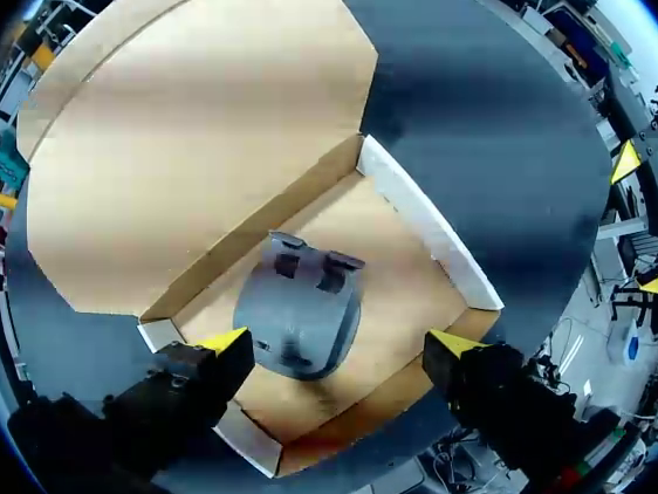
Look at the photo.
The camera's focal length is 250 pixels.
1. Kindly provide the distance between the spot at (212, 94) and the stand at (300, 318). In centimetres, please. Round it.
approx. 13 cm
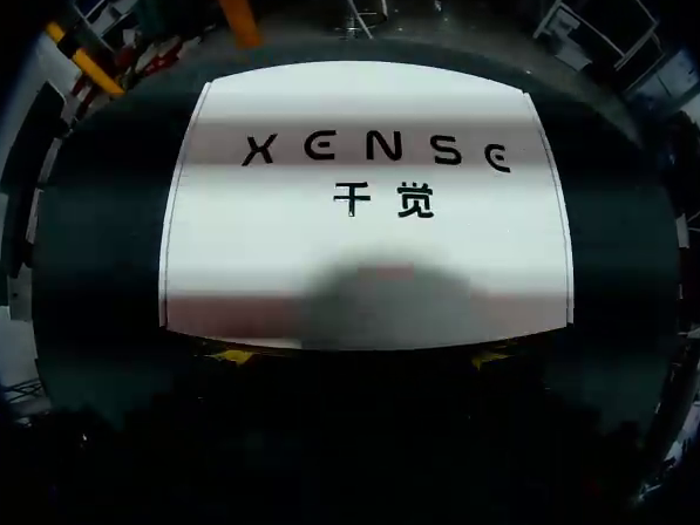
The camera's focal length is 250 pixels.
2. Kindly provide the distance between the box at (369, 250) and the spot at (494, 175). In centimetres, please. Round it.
approx. 7 cm
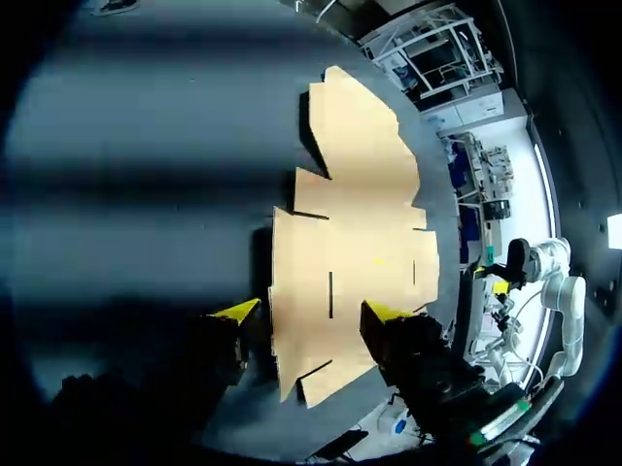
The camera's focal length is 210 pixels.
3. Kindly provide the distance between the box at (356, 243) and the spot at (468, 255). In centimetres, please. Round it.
approx. 444 cm
